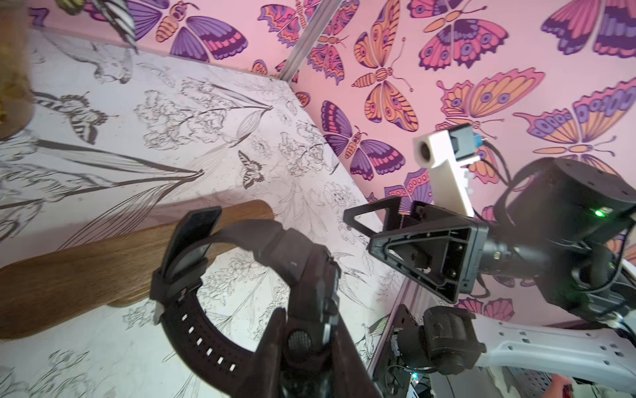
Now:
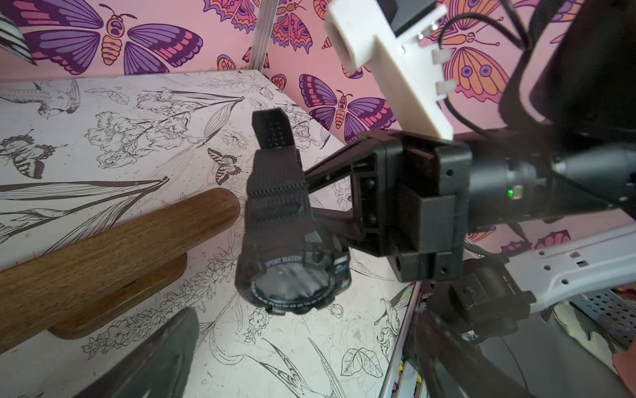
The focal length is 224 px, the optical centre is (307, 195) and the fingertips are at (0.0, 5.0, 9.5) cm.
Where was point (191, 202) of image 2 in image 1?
[241, 209]
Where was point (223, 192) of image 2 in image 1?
[264, 205]
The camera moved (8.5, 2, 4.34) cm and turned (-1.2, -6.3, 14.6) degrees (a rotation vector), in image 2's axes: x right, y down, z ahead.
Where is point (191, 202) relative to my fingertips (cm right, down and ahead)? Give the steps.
In image 1: (241, 209)
Lens distortion: small
With the camera's turn undone = (241, 209) rotated by (1.2, 6.3, -14.6) degrees = (272, 217)
Parallax in x = 272 − 191 = 81 px
Pixels from centre = 272 − 307 = -35 px
Depth = (focal length × move right − pixels from centre × move ahead) / parallax = (224 × 8.5 − (-35) × 4.34) / 81 = (1904 − (-151.9)) / 81 = 2055.9 / 81 = 25.4 cm
Right of the camera = (x − centre x) × depth / focal length = (191 − 307) × 25.4 / 224 = -13.2 cm
Down from the camera = (y − centre y) × depth / focal length = (202 − 195) × 25.4 / 224 = 0.8 cm
From the fingertips = (right, down, depth) − fingertips = (-13.2, 0.8, 25.4) − (0.0, 5.0, 9.5) = (-13.2, -4.2, 15.9) cm
If I closed now, would that point be between the fingertips? no
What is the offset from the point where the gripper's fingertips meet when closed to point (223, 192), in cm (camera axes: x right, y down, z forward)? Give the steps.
In image 1: (264, 205)
Lens distortion: small
With the camera's turn undone = (264, 205) rotated by (1.2, 6.3, -14.6) degrees = (292, 208)
Parallax in x = 292 − 223 = 69 px
Pixels from centre = 292 − 307 = -15 px
Depth = (focal length × move right − pixels from centre × move ahead) / parallax = (224 × 8.5 − (-15) × 4.34) / 69 = (1904 − (-65.1)) / 69 = 1969.1 / 69 = 28.5 cm
Right of the camera = (x − centre x) × depth / focal length = (223 − 307) × 28.5 / 224 = -10.7 cm
Down from the camera = (y − centre y) × depth / focal length = (192 − 195) × 28.5 / 224 = -0.4 cm
From the fingertips = (right, down, depth) − fingertips = (-10.7, -0.4, 28.5) − (0.0, 5.0, 9.5) = (-10.7, -5.4, 19.0) cm
If I closed now, would that point be between the fingertips? no
